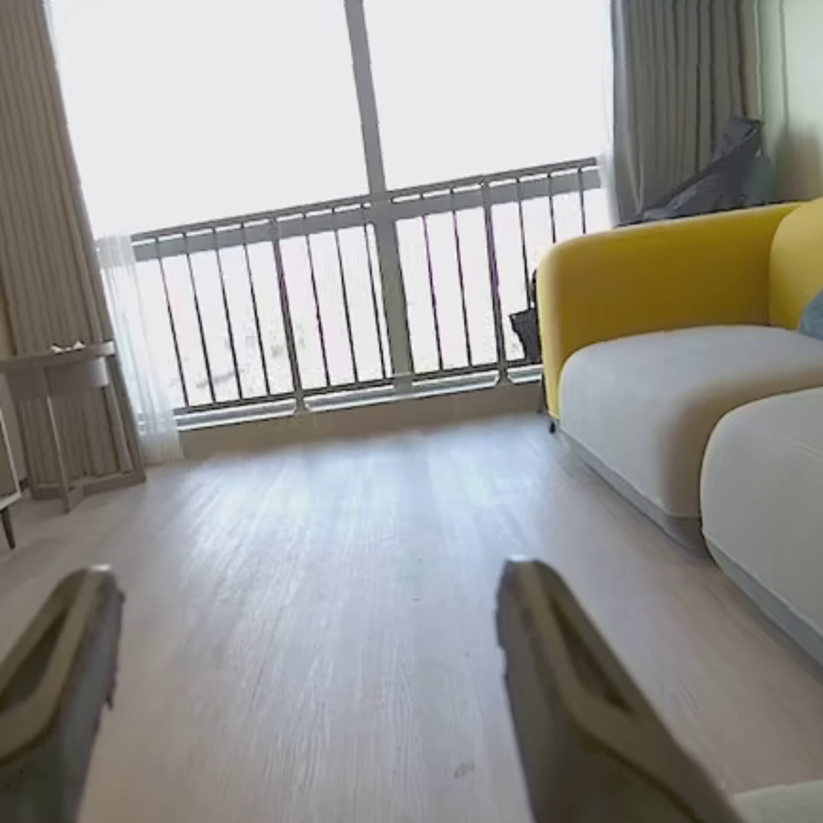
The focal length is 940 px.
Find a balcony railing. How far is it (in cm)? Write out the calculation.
Location: (340, 297)
Endpoints: (365, 197), (397, 390)
Span in the image = sqrt((397 - 365)^2 + (390 - 197)^2) = 196 px
Real span: about 80.1 cm
Distance from the camera = focal length * real span / span in the image = 940 * 80.1 / 196 = 384.2 cm
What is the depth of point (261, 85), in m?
3.767
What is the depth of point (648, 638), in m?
1.499
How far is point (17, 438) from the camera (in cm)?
340.8
